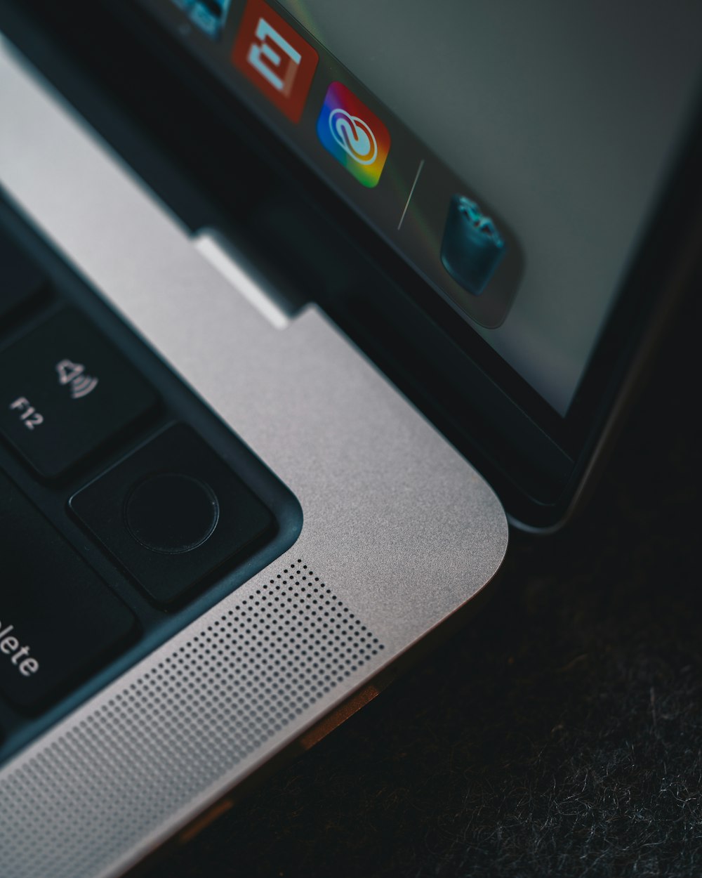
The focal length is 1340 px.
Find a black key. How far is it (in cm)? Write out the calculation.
Position in the image: (172, 513)
Edge pixels: (70, 501), (274, 524)
Apparent span = √((274 − 70)² + (524 − 501)²) = 205 px
Actual span ≈ 2.2 cm
Depth = focal length × actual span ÷ apparent span = 1340 × 2.2 ÷ 205 = 14.4 cm
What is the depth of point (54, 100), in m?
0.164
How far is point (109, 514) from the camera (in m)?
0.144
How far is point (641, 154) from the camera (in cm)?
11.3
